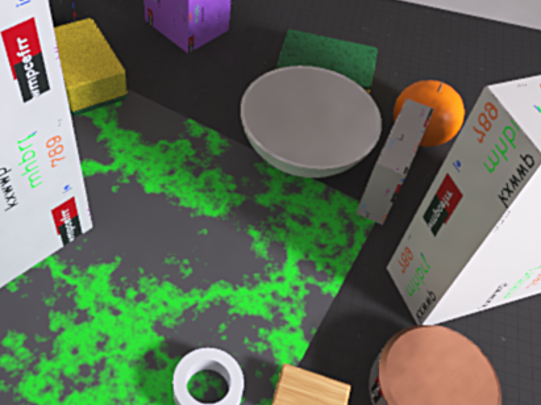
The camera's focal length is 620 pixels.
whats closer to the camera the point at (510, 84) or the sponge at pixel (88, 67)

the point at (510, 84)

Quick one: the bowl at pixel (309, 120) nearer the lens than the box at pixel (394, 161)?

no

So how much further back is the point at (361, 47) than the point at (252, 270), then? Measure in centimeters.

approximately 14.0cm

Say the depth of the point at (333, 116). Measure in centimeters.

approximately 60.9cm

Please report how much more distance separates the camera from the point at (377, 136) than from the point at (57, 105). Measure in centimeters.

approximately 16.4cm

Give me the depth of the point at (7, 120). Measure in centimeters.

approximately 36.6cm

